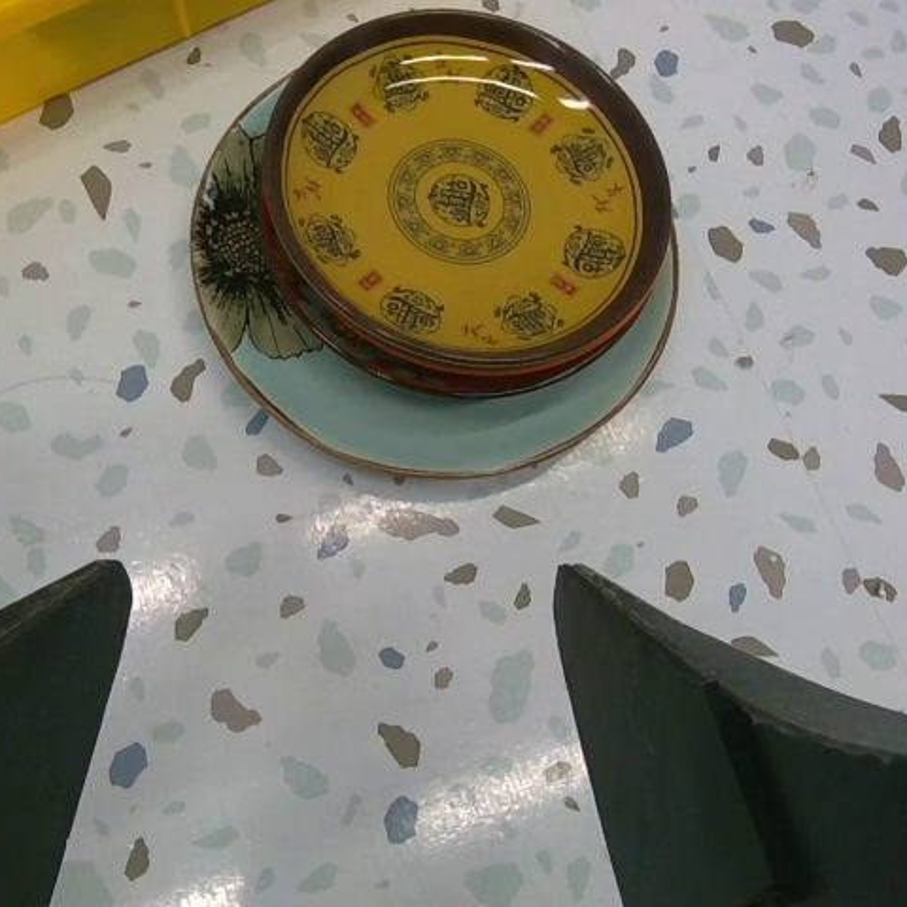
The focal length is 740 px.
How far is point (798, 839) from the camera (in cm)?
6.4
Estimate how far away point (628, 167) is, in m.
0.284
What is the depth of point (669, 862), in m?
0.091
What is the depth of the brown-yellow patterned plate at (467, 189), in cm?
27.5
